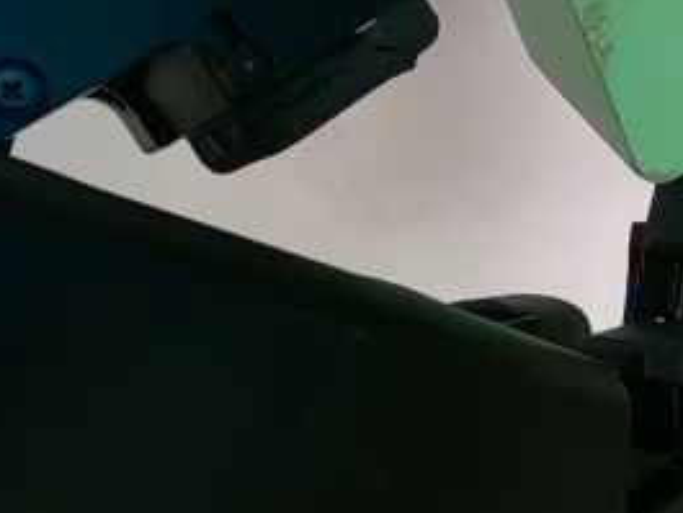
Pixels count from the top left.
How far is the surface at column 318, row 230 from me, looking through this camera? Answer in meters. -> Approx. 0.39 meters.
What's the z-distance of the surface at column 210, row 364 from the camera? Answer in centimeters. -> Approx. 7 centimeters.
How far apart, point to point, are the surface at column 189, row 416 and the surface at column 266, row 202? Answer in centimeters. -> Approx. 31 centimeters.
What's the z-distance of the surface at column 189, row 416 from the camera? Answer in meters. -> Approx. 0.07 meters.
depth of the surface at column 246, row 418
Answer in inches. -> Approx. 3 inches.
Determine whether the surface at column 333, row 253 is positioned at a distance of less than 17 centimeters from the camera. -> No.
